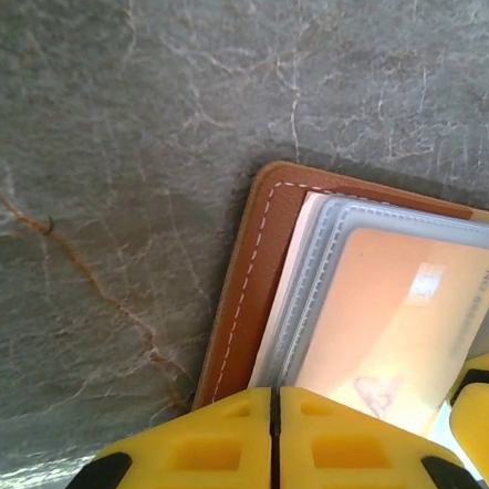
In which direction and by how much should the end effector translate sideways to align with the pale orange credit card? Answer in a sentence.
Answer: Seen from the wrist camera, the pale orange credit card is offset from the fingertips by 31 mm right.
How far forward must the end effector still travel before its fingertips draw level with the pale orange credit card? Answer in a sentence.
Answer: The fingertips would draw level with the pale orange credit card after a forward move of 16 mm.
Find how much the pale orange credit card is above or below the end effector axis, per the wrist camera. Answer in a sentence.
Answer: In the tool frame, the up-or-down offset from the tool line to the pale orange credit card is 18 mm up.
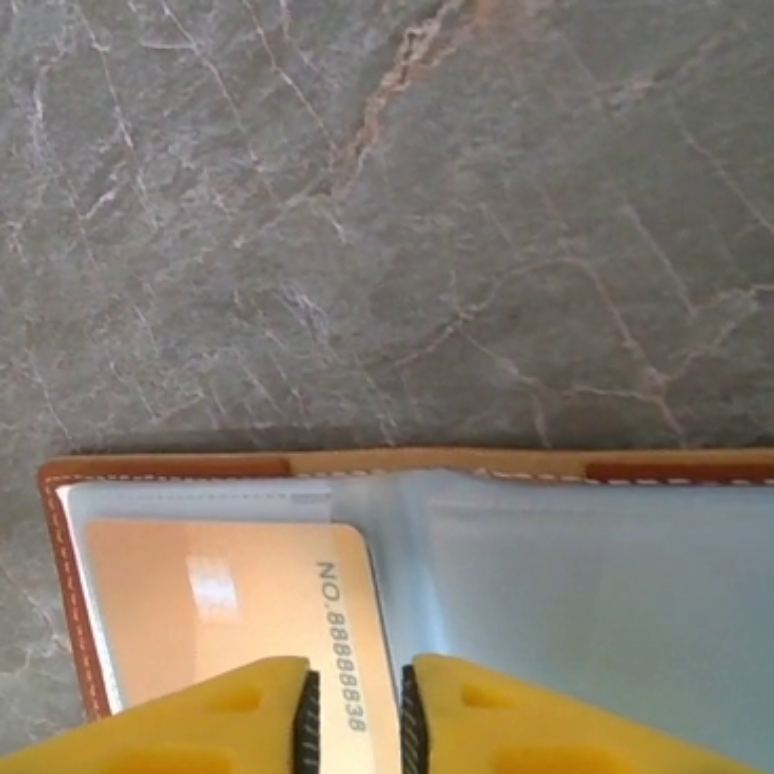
In which direction and by how much should the end effector translate sideways to align with the orange credit card? Answer in a sentence.
Answer: Seen from the wrist camera, the orange credit card is offset from the fingertips by 25 mm left.
How far forward must the end effector still travel before its fingertips draw level with the orange credit card? Answer in a sentence.
Answer: The fingertips would draw level with the orange credit card after a forward move of 28 mm.
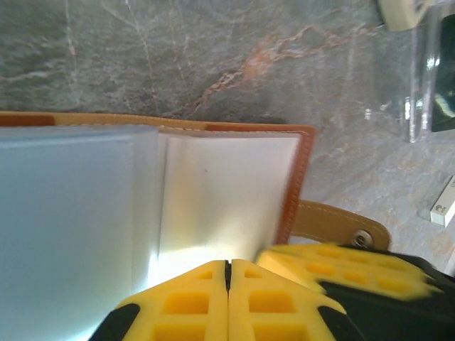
In which direction and by how much should the end effector translate sideways to align with the small white box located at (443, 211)? Answer in a sentence.
Answer: Seen from the wrist camera, the small white box is offset from the fingertips by 246 mm right.
How far forward must the end effector still travel before its fingertips draw level with the small white box? Answer in a sentence.
Answer: The fingertips would draw level with the small white box after a forward move of 199 mm.
